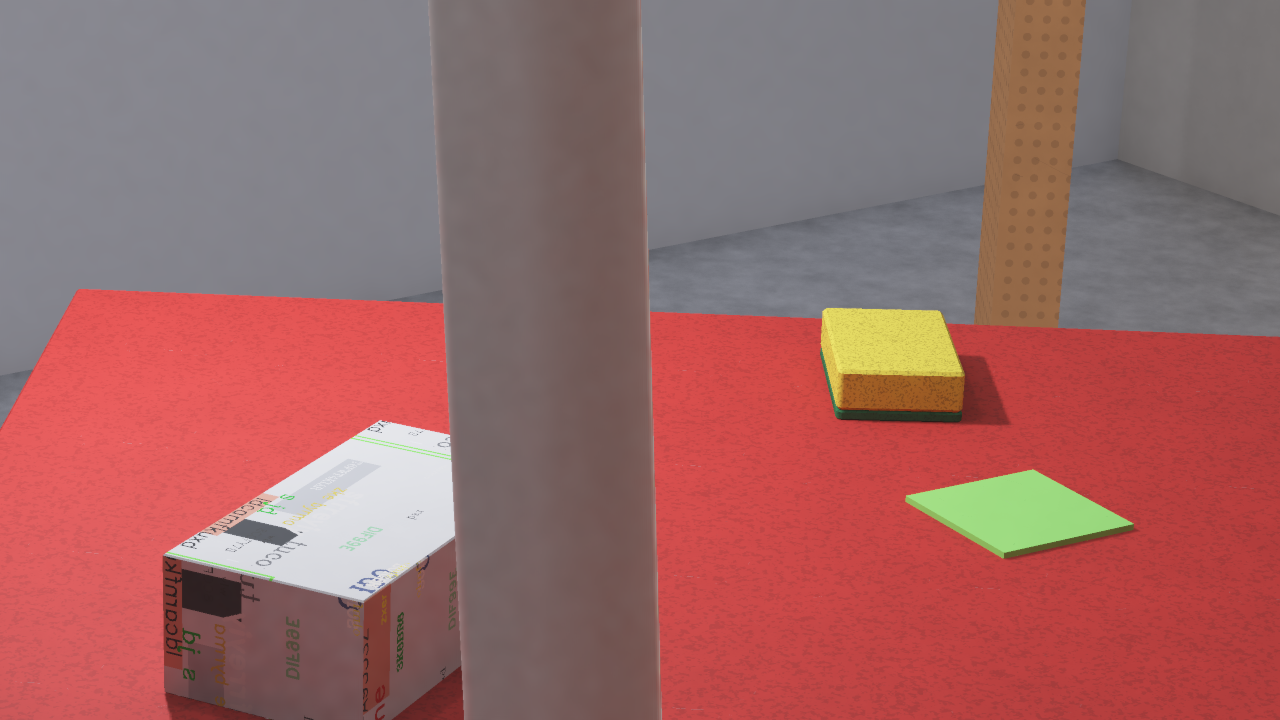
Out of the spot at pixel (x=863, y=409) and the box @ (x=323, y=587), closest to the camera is the box @ (x=323, y=587).
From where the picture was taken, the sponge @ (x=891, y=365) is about one hundred ninety centimetres away.
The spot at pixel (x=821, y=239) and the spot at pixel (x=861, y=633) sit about three hundred forty-five centimetres from each other.
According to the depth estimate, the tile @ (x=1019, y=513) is one hundred seventy-seven centimetres from the camera.
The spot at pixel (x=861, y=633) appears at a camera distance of one hundred sixty-two centimetres.
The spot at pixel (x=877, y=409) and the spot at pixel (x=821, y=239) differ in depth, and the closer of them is the spot at pixel (x=877, y=409).
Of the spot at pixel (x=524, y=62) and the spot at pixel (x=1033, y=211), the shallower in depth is the spot at pixel (x=524, y=62).
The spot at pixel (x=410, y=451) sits one hundred sixty-three centimetres from the camera.
